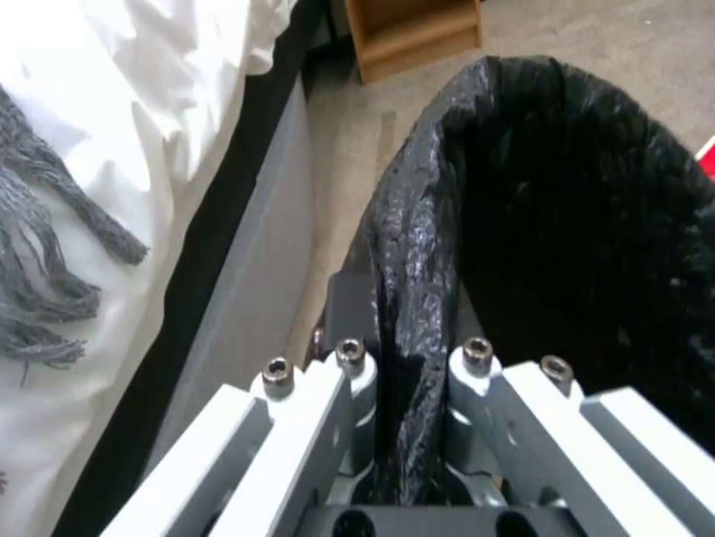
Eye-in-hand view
[request] Of the surface at [368, 127] and the bag located at [417, 246], which sits deeper in the scene?
[reply] The surface at [368, 127]
[request] Of the surface at [49, 318] and the surface at [334, 145], which sits deeper in the scene?
[reply] The surface at [334, 145]
[request] Of the surface at [698, 359] and the surface at [58, 221], which sits deeper in the scene?
[reply] The surface at [58, 221]
[request] Is the gap between the camera and the surface at [112, 187] smaller than 52 cm? Answer yes or no.
[reply] Yes
[request] camera to the surface at [115, 346] distance pls
I need it in centimetres.
[reply] 28.0 cm
[request] What is the distance between the bag located at [417, 246] and the surface at [112, 187], measured point to point, in centimetres?
[reply] 27.2 cm
[request] What is the distance between the surface at [115, 346] and the surface at [49, 318], measured point to point, in centimetres?
[reply] 5.4 cm
